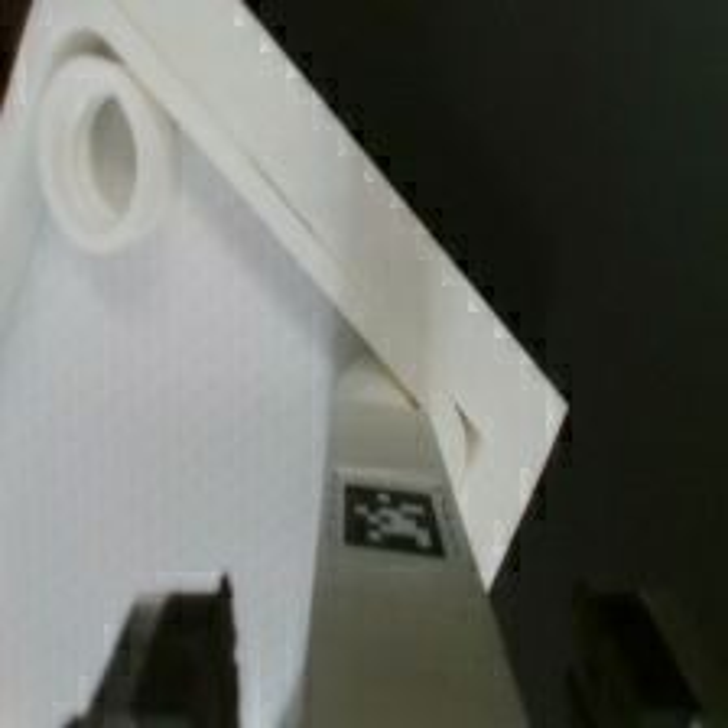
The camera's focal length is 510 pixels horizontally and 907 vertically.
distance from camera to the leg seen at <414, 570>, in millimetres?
96 mm
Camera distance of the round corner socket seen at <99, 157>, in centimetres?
17.5 cm
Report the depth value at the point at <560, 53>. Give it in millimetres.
179 mm
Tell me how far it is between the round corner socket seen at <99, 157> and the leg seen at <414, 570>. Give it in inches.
5.6 in
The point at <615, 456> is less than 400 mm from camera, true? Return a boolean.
true
